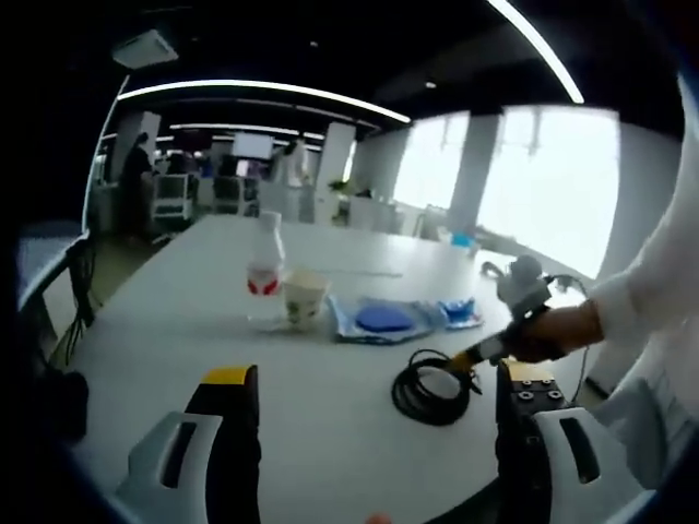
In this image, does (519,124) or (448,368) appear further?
(519,124)

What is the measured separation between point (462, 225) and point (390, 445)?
3.131m

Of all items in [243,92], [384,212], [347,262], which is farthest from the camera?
[243,92]

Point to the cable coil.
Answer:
[429, 386]

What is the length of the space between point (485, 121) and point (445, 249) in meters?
2.700

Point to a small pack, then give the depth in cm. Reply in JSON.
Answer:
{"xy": [459, 313], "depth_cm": 49.5}

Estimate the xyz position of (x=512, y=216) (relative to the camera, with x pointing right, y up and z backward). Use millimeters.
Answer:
(1717, 612, -2375)

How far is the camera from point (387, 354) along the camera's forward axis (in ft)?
1.133

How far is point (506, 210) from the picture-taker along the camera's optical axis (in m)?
2.453

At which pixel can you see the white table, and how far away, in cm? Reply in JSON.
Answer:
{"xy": [197, 328], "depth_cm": 27.3}

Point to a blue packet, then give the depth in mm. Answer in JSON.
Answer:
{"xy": [380, 319], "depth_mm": 416}

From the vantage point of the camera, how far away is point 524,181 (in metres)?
2.193

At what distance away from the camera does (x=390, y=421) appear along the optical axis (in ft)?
0.734

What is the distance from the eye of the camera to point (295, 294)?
0.319 m

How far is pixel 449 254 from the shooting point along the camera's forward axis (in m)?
1.182

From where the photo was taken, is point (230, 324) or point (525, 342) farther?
point (230, 324)

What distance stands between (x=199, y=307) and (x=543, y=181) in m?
2.998

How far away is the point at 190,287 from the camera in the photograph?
1.184 ft

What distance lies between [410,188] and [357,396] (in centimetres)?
428.1

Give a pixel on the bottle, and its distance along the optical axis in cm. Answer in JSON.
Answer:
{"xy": [264, 268], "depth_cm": 28.8}

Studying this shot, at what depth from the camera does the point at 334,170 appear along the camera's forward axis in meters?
5.319

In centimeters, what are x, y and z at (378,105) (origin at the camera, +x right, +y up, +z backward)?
(16.7, 318.5, -376.5)
